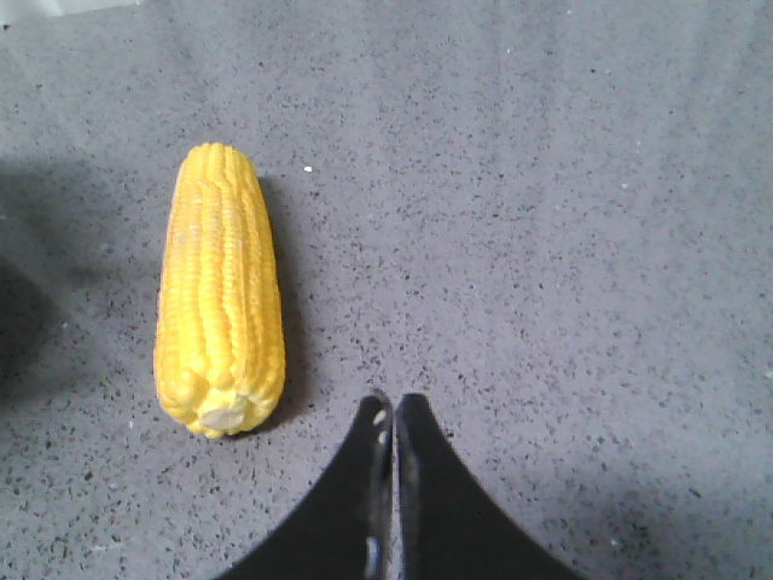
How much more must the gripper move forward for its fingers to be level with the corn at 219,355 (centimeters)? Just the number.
9.8
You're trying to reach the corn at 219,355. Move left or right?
left
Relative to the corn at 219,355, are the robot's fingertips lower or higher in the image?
lower
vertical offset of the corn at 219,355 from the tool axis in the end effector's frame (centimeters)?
down: 3.3
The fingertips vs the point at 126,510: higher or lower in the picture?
higher
